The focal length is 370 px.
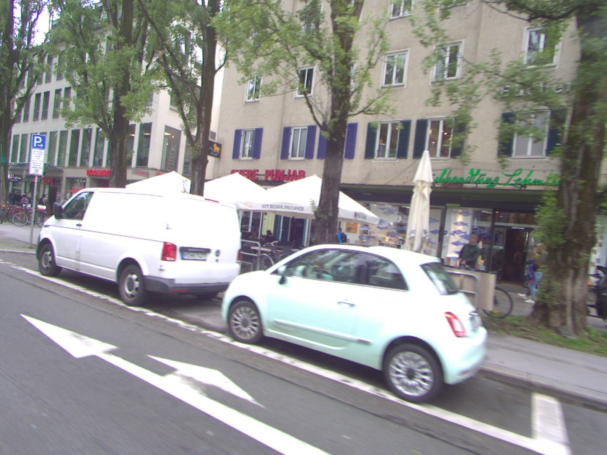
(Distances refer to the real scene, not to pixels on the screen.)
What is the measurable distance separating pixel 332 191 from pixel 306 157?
8.73 m

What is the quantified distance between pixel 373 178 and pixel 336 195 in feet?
22.6

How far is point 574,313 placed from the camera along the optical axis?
24.1 ft

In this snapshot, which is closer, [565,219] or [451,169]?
[565,219]

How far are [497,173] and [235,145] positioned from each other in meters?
13.6

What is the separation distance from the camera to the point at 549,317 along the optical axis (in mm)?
7475

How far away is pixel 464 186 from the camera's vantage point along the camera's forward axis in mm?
14599

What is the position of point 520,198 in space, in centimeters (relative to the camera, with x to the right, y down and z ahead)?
(795, -102, 1362)

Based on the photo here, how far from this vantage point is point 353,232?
56.8 feet

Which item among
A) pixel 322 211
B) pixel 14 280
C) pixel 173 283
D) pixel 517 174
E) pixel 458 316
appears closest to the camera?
pixel 458 316

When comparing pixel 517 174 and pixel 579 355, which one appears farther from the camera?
pixel 517 174

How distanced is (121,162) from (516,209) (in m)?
15.8

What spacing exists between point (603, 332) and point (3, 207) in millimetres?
28330

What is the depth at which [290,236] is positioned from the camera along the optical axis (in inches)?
793

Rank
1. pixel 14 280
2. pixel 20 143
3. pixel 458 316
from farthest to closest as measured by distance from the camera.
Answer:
pixel 20 143 → pixel 14 280 → pixel 458 316

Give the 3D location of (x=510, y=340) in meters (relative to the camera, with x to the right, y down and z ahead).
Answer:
(3.75, 1.96, 6.69)

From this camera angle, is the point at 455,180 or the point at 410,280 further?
the point at 455,180

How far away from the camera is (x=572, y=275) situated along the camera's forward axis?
730 cm

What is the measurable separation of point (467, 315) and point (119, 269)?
5.59 metres

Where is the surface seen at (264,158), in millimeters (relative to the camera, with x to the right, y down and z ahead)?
(-2083, -3567, 20305)

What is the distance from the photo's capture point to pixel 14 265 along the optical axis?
8791mm

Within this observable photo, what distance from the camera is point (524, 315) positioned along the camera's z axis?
28.8 feet

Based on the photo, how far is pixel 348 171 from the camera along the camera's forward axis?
17.7 metres
